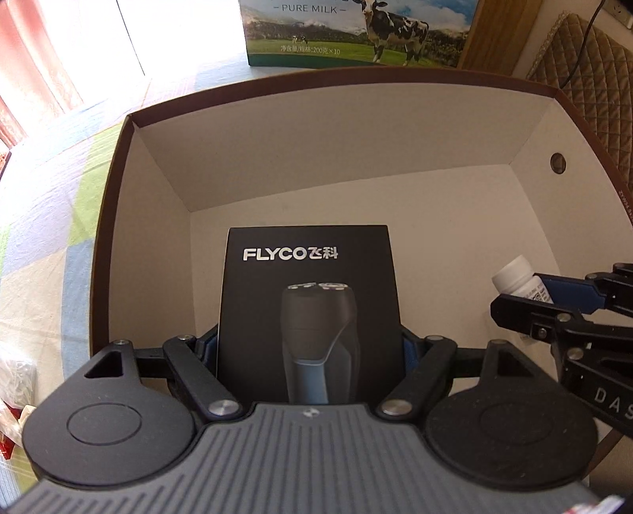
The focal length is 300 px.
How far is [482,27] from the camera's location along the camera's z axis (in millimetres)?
403

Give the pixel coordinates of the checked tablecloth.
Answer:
[52, 206]

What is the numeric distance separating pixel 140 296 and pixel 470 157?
0.294m

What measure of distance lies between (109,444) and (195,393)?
2.8 centimetres

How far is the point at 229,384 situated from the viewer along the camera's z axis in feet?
0.356

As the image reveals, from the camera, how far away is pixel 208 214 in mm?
244

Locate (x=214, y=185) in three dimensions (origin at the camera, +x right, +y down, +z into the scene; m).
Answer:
(-0.076, -0.052, 0.220)

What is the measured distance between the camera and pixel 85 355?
193 mm

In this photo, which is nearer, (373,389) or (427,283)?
(373,389)

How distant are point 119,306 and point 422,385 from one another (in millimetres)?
125

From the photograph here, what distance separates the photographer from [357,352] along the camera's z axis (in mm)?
113

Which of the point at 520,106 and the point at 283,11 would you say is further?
the point at 283,11

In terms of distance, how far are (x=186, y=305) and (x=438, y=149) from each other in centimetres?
24.1

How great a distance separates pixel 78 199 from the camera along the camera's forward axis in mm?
260

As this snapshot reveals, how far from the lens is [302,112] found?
172mm

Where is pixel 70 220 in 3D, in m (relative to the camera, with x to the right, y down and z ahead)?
(-0.269, -0.035, 0.248)

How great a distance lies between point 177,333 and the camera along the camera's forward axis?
0.172 metres

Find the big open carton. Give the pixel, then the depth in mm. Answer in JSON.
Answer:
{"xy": [119, 166], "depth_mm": 130}

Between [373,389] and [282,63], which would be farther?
[282,63]

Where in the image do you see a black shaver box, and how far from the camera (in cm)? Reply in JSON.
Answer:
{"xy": [309, 308], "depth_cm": 11.9}
